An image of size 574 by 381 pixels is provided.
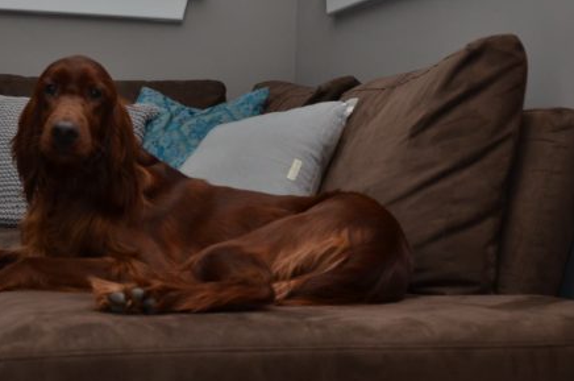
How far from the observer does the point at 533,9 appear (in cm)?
217

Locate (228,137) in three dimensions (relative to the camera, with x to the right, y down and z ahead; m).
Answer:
(-0.14, -0.13, 2.52)

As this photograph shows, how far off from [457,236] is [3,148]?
147 cm

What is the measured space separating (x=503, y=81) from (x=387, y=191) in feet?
0.96

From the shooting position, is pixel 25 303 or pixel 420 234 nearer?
pixel 25 303

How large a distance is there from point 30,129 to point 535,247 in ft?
3.21

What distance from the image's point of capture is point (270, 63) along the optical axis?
3838 millimetres

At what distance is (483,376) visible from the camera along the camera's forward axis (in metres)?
1.40

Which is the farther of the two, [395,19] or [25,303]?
[395,19]

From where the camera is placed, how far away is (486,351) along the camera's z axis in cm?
142

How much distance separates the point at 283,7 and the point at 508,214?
209 cm

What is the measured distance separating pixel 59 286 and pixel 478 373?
80cm

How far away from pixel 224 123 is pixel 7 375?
1734 mm

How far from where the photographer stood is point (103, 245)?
198 centimetres

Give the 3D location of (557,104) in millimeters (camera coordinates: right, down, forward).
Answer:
(531, -168, 2083)

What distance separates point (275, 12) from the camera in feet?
12.6

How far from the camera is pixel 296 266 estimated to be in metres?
1.73

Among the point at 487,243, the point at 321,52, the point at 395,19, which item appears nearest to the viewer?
the point at 487,243

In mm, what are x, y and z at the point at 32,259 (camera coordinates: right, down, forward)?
(-465, 125, 1905)

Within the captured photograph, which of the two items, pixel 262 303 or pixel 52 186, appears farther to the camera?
pixel 52 186

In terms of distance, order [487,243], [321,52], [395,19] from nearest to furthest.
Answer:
[487,243] < [395,19] < [321,52]

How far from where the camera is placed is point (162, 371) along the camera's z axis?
4.26ft

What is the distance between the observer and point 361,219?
1.73 meters
